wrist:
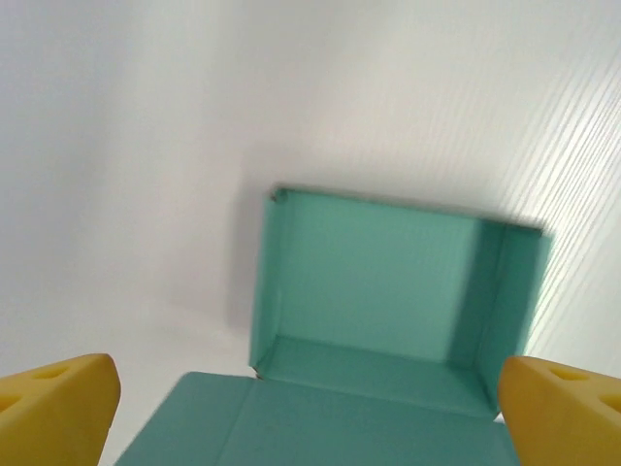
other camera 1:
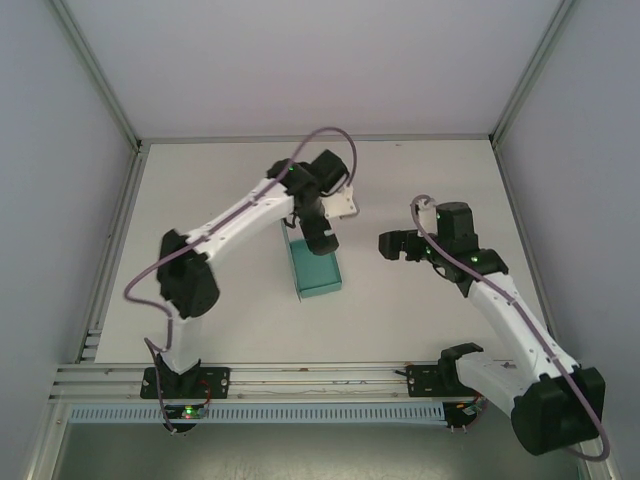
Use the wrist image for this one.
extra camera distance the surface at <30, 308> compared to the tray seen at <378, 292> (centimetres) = 3.9
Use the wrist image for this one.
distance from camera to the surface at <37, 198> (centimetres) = 27.4
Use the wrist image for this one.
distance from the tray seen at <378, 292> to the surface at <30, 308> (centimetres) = 26.1
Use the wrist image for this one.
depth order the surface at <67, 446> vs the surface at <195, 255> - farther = surface at <195, 255>
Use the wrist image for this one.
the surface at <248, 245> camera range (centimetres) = 26.0
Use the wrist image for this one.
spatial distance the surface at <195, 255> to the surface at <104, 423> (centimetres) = 17.6
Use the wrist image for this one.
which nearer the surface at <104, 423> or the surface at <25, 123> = surface at <104, 423>
